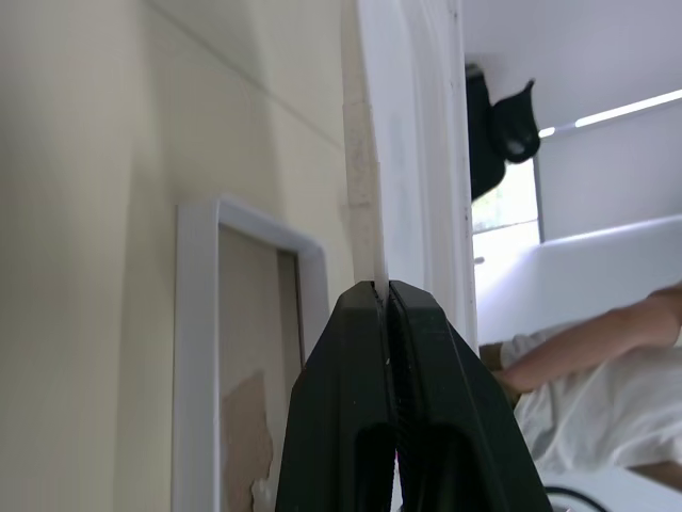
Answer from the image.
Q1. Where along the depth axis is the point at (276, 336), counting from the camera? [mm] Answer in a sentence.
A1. From where the picture was taken, the point at (276, 336) is about 252 mm away.

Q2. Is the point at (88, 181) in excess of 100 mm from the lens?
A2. Yes.

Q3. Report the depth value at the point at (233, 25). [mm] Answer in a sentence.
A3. The point at (233, 25) has a depth from the camera of 285 mm.

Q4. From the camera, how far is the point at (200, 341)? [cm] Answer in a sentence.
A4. The range from the camera to the point at (200, 341) is 18.3 cm.

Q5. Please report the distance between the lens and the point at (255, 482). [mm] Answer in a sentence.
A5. The point at (255, 482) lies at roughly 203 mm from the camera.

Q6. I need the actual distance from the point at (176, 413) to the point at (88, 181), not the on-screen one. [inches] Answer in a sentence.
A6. A straight line from the point at (176, 413) to the point at (88, 181) would be 4.0 in long.

